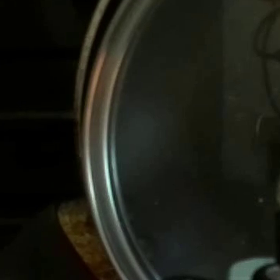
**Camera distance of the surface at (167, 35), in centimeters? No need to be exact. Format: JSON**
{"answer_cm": 18}

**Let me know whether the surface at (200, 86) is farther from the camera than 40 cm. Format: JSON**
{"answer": false}

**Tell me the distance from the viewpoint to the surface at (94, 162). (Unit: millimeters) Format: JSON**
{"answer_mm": 201}

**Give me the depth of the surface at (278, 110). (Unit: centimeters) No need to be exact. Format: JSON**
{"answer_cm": 18}

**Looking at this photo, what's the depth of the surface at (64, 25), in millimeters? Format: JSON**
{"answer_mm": 307}

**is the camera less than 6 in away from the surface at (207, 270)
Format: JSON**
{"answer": false}

